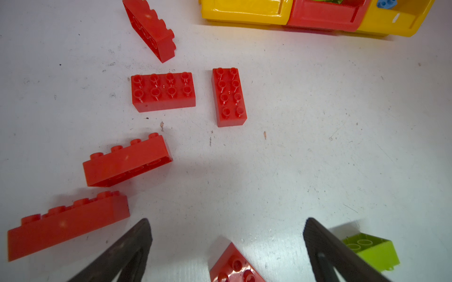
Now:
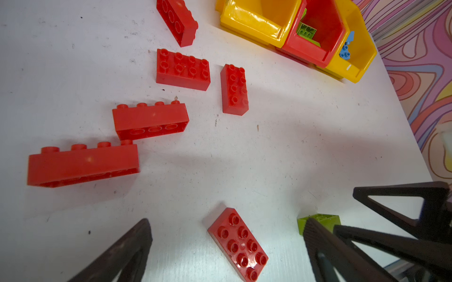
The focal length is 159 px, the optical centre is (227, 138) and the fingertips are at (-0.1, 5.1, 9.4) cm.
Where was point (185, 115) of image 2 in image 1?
[164, 148]
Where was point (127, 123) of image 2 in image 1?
[99, 174]
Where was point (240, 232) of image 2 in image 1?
[245, 278]
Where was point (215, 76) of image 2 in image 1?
[206, 86]
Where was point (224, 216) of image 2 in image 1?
[225, 257]
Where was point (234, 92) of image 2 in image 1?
[224, 102]
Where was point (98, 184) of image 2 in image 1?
[90, 236]
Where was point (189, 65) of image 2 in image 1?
[168, 85]
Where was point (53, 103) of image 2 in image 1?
[42, 161]
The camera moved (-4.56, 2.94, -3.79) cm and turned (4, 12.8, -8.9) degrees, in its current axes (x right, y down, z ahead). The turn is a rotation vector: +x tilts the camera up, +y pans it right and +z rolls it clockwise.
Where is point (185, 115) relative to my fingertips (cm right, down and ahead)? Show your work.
Same point in image 1: (164, 148)
Lens distortion: small
With the camera's turn undone = (164, 148) rotated by (-4, -12.8, 8.9) degrees = (116, 147)
Shift in x = 116 − 185 = -69 px
Pixels from centre = 116 − 227 = -111 px
Depth = (focal length × move right − pixels from centre × move ahead) ÷ shift = (159 × (-4.56) − (-111) × (-3.79)) ÷ (-69) = (-725.04 − 420.69) ÷ (-69) = -1145.73 ÷ (-69) = 16.6 cm
Right of the camera = (x − centre x) × depth ÷ focal length = (185 − 227) × 16.6 ÷ 159 = -4.4 cm
Down from the camera = (y − centre y) × depth ÷ focal length = (115 − 138) × 16.6 ÷ 159 = -2.4 cm
Offset = (right, down, depth) − fingertips = (-4.4, -2.4, 16.6) − (-0.1, 5.1, 9.4) = (-4.3, -7.5, 7.2) cm
Would closing now pinch that exact spot? no
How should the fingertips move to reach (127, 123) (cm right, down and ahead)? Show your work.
Same point in image 1: (99, 174)
Lens distortion: small
With the camera's turn undone = (99, 174) rotated by (-4, -12.8, 8.9) degrees = (16, 168)
Shift in x = 16 − 127 = -111 px
Pixels from centre = 16 − 227 = -211 px
Depth = (focal length × move right − pixels from centre × move ahead) ÷ shift = (159 × (-4.56) − (-211) × (-3.79)) ÷ (-111) = (-725.04 − 799.69) ÷ (-111) = -1524.73 ÷ (-111) = 13.7 cm
Right of the camera = (x − centre x) × depth ÷ focal length = (127 − 227) × 13.7 ÷ 159 = -8.6 cm
Down from the camera = (y − centre y) × depth ÷ focal length = (123 − 138) × 13.7 ÷ 159 = -1.3 cm
Offset = (right, down, depth) − fingertips = (-8.6, -1.3, 13.7) − (-0.1, 5.1, 9.4) = (-8.5, -6.4, 4.3) cm
Would closing now pinch that exact spot? no
